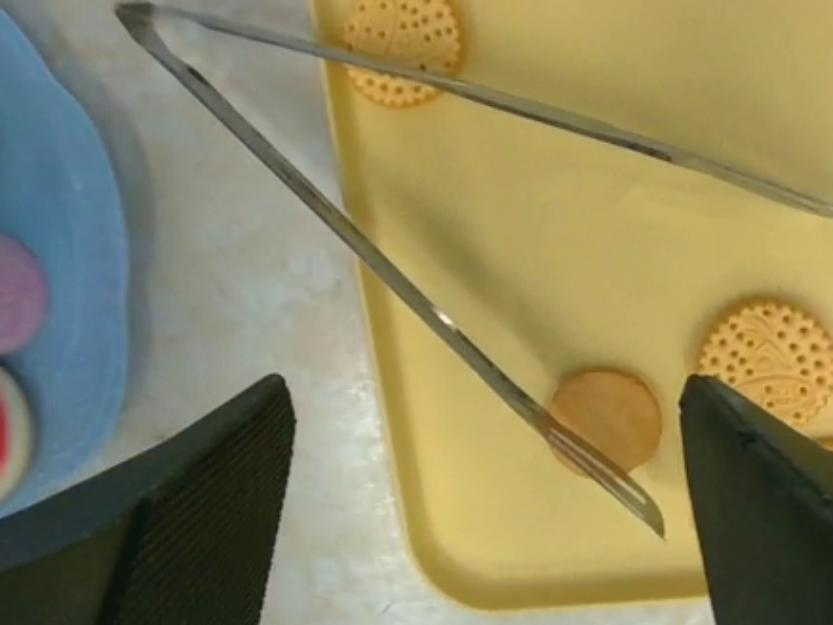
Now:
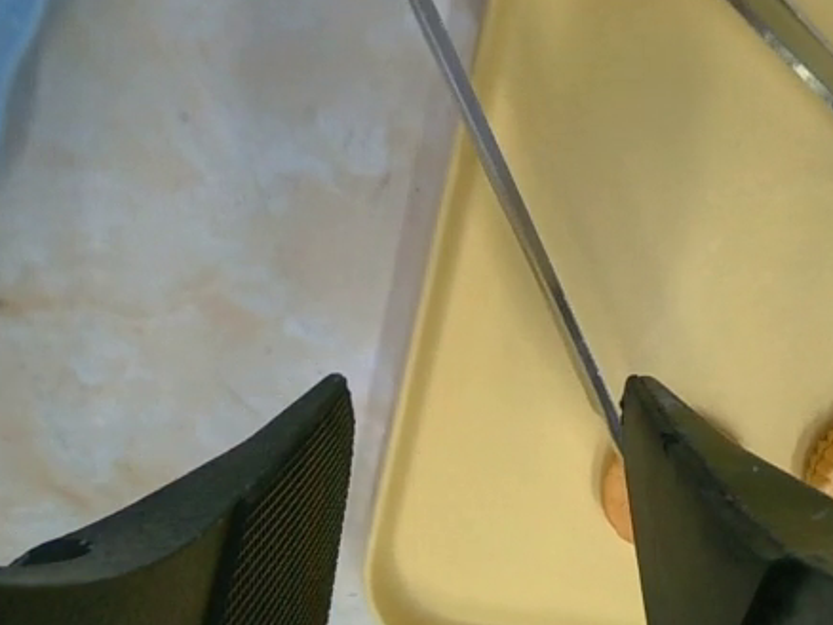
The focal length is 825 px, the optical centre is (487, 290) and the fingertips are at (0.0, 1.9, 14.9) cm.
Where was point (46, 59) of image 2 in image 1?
[148, 289]
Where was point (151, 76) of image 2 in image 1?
[197, 275]
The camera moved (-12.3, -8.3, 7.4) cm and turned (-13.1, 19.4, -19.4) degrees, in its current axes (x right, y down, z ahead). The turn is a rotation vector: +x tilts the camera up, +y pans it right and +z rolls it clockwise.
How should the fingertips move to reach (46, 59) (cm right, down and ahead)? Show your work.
Match in image 1: (148, 289)
Lens distortion: small
Without the rotation = (148, 289) rotated by (13.1, -19.4, 19.4) degrees = (-209, -130)
Shift in x = -209 - 46 = -255 px
Pixels from centre = -209 - 487 = -696 px
Depth = (focal length * move right - pixels from centre * move ahead) / shift = (825 * (-12.3) - (-696) * 7.4) / (-255) = (-10147.5 - (-5150.4)) / (-255) = -4997.1 / (-255) = 19.6 cm
Right of the camera = (x - centre x) * depth / focal length = (46 - 487) * 19.6 / 825 = -10.5 cm
Down from the camera = (y - centre y) * depth / focal length = (59 - 290) * 19.6 / 825 = -5.5 cm
From the fingertips = (right, down, depth) - fingertips = (-10.5, -5.5, 19.6) - (0.0, 1.9, 14.9) = (-10.5, -7.4, 4.7) cm
Is that point where the fingertips would close? no
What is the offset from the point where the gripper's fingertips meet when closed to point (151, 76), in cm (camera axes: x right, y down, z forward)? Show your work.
Match in image 1: (197, 275)
Lens distortion: small
Without the rotation = (197, 275) rotated by (13.1, -19.4, 19.4) degrees = (-131, -119)
Shift in x = -131 - 151 = -282 px
Pixels from centre = -131 - 487 = -618 px
Depth = (focal length * move right - pixels from centre * move ahead) / shift = (825 * (-12.3) - (-618) * 7.4) / (-282) = (-10147.5 - (-4573.2)) / (-282) = -5574.3 / (-282) = 19.8 cm
Right of the camera = (x - centre x) * depth / focal length = (151 - 487) * 19.8 / 825 = -8.1 cm
Down from the camera = (y - centre y) * depth / focal length = (76 - 290) * 19.8 / 825 = -5.1 cm
From the fingertips = (right, down, depth) - fingertips = (-8.1, -5.1, 19.8) - (0.0, 1.9, 14.9) = (-8.1, -7.0, 4.9) cm
Is that point where the fingertips would close? no
